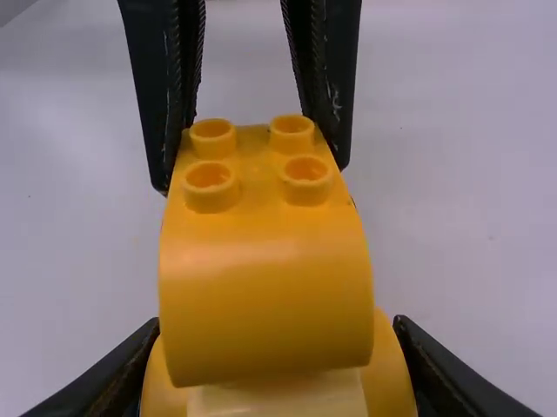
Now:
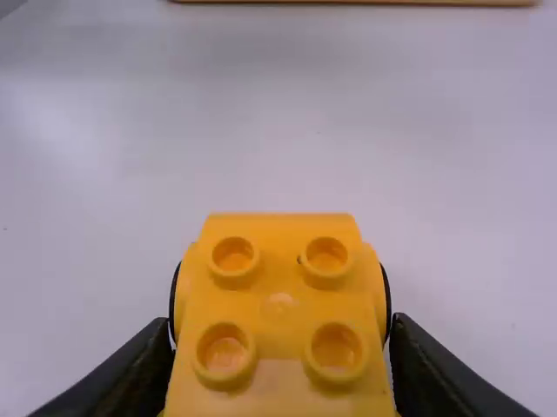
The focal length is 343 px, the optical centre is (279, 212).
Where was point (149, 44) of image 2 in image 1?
hidden
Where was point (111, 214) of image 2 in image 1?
[122, 178]
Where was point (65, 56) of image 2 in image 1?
[65, 54]
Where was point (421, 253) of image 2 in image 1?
[405, 188]
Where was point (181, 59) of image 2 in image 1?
hidden
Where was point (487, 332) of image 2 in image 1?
[467, 245]
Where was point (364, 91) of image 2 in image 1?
hidden
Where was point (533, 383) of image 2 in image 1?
[508, 280]
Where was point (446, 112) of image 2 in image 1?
[424, 74]
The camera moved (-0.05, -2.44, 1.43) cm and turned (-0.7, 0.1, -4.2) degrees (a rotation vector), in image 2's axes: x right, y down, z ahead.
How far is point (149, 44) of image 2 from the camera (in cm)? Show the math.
Same point in image 1: hidden, so can't triangulate
Depth by eye: about 26.7 cm
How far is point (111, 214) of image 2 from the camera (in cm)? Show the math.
Same point in image 1: (122, 178)
Lens distortion: small
Without the rotation = (122, 178) rotated by (0.7, -0.1, 4.2) degrees = (124, 162)
Shift in y = 162 - 214 = -52 px
Pixels from centre = 162 - 212 = -50 px
Depth = (focal length * move down - pixels from centre * move ahead) / shift = (343 * (-2.44) - (-50) * 1.43) / (-52) = (-836.92 - (-71.5)) / (-52) = -765.42 / (-52) = 14.7 cm
